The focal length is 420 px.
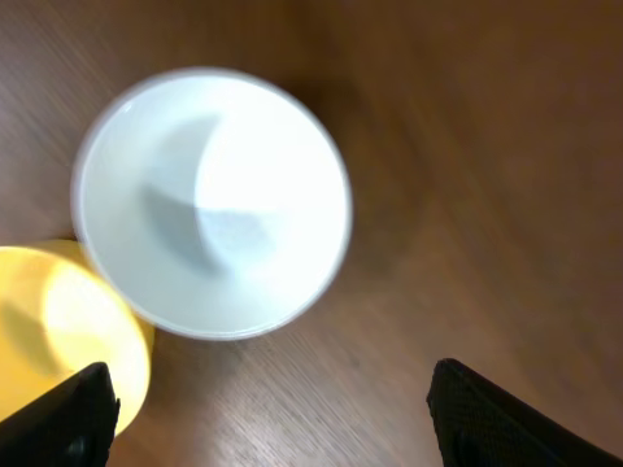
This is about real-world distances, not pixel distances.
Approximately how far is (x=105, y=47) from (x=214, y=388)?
20.2 cm

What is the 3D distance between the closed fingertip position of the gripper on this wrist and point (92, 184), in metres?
0.131

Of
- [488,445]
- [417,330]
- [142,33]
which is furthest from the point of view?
[417,330]

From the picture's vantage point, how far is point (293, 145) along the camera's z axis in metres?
0.203

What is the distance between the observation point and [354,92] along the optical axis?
8.23 inches

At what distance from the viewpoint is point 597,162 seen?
221 mm

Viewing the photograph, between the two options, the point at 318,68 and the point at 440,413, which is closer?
the point at 440,413

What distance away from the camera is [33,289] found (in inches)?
9.02

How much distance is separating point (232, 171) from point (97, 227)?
0.071 metres

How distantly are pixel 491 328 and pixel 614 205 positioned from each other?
0.293 feet

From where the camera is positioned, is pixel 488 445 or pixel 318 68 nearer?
pixel 488 445

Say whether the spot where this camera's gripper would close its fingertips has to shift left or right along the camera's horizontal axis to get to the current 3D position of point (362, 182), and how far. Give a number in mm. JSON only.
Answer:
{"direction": "right", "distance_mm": 35}

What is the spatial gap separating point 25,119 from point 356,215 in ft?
0.596

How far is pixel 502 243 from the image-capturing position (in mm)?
233

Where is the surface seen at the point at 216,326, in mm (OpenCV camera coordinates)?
(-46, 45, 199)

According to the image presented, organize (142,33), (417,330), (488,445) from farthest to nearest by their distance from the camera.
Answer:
(417,330), (142,33), (488,445)

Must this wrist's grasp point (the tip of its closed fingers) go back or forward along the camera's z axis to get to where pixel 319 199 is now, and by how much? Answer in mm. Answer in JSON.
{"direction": "forward", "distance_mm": 109}

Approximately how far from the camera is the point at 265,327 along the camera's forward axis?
0.198 metres

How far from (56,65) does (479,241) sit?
0.238 m

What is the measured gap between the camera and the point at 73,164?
21.6 cm

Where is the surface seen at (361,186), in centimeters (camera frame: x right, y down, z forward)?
(2.6, -2.5, 22.3)

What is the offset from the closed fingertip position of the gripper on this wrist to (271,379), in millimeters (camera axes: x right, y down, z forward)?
(-16, 56, 162)

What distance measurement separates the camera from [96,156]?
0.558ft

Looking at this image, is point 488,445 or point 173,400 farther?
point 173,400

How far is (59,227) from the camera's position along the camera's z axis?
0.226m

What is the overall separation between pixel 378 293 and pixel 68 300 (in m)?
0.179

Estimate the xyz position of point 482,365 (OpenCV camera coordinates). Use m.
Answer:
(0.100, 0.078, 0.255)
